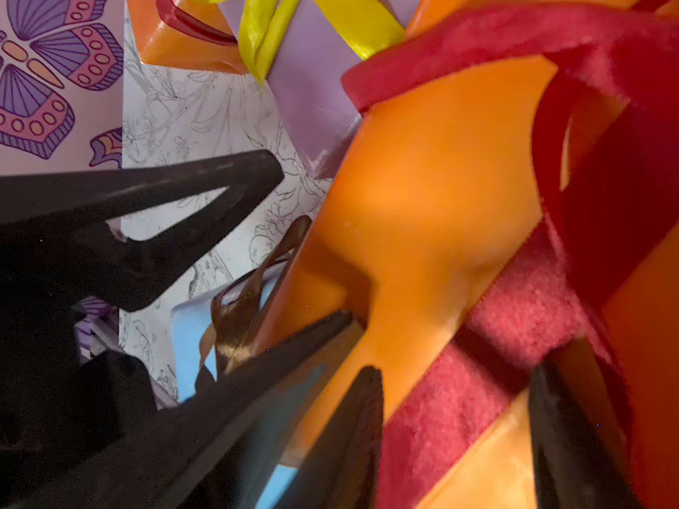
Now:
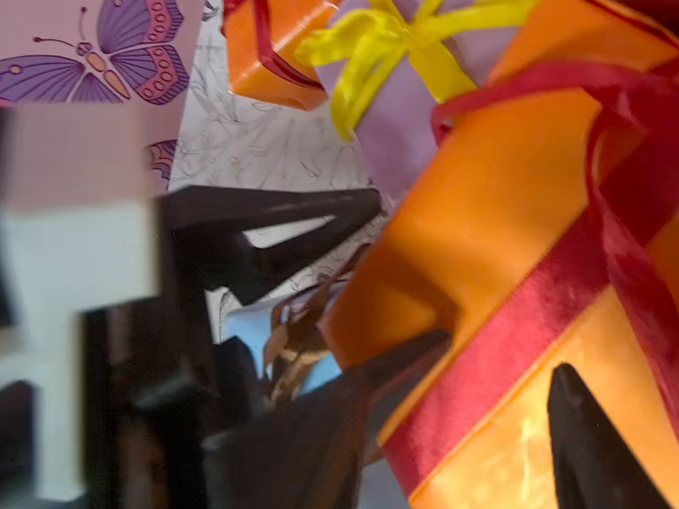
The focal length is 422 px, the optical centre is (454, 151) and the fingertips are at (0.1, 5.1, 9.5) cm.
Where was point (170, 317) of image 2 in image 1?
out of view
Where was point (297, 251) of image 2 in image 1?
[183, 238]
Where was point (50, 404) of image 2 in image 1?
out of view
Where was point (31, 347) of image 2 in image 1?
out of view
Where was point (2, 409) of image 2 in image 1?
out of view
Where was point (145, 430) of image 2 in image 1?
out of view
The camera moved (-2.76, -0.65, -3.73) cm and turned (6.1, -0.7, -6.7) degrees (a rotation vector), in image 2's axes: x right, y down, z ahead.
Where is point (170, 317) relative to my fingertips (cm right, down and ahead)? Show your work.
In image 1: out of view, so can't triangulate
Depth by eye: about 12.8 cm
Right of the camera: about -8.6 cm
Down from the camera: about 4.7 cm
From the fingertips = (right, down, depth) - fingertips = (-8.6, 4.7, 12.8) - (0.1, 5.1, 9.5) = (-8.7, -0.4, 3.3) cm
Between the fingers? no
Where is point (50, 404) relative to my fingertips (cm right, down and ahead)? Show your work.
In image 1: out of view, so can't triangulate
Depth by eye: about 9.4 cm
Right of the camera: about -9.1 cm
Down from the camera: about 5.3 cm
From the fingertips = (right, down, depth) - fingertips = (-9.1, 5.3, 9.4) - (0.1, 5.1, 9.5) = (-9.2, 0.2, -0.1) cm
Between the fingers? no
